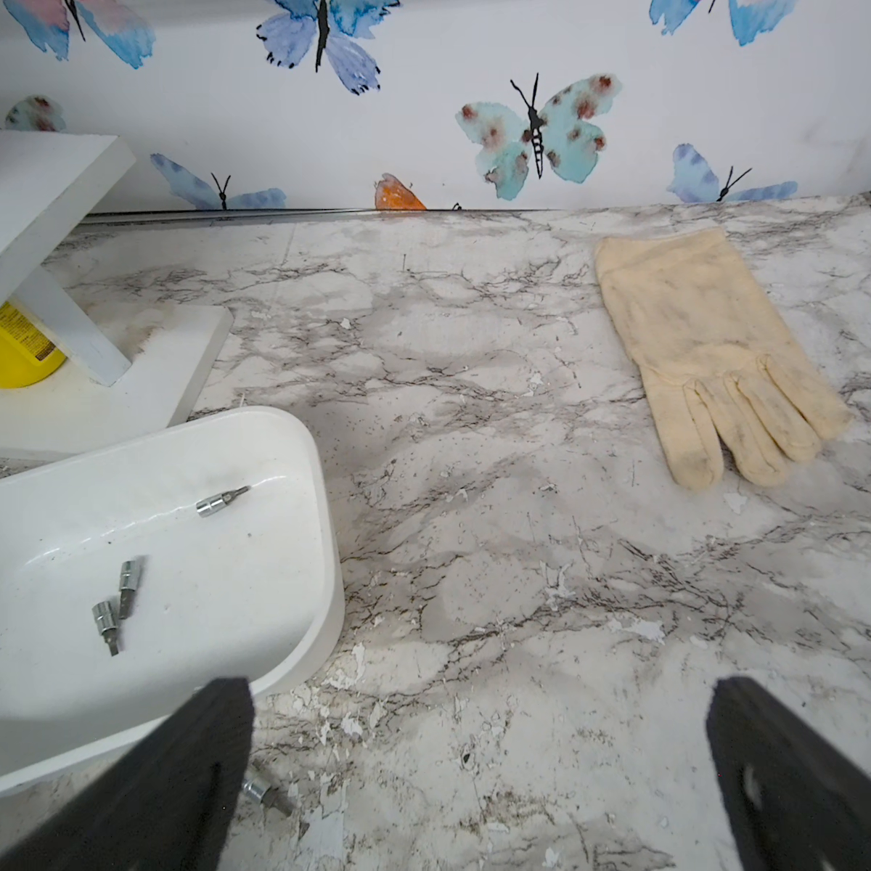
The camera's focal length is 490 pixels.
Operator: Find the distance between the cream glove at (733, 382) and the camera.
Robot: ~37.0 cm
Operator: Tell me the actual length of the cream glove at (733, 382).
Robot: ~24.2 cm
